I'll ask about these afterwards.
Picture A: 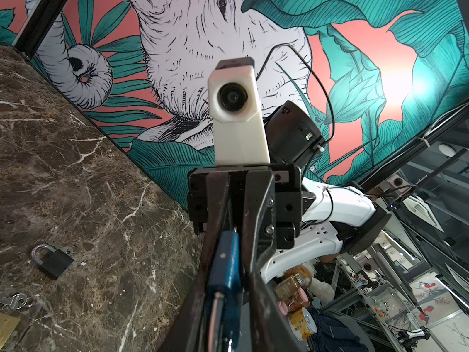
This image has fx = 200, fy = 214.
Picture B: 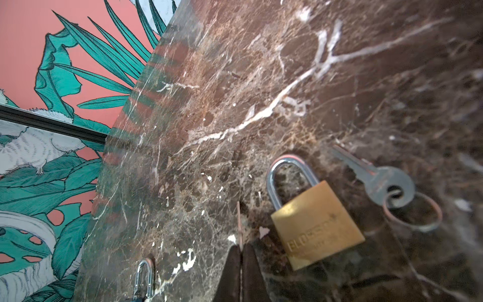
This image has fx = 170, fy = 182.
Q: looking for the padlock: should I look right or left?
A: Right.
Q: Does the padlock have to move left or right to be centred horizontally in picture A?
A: Right.
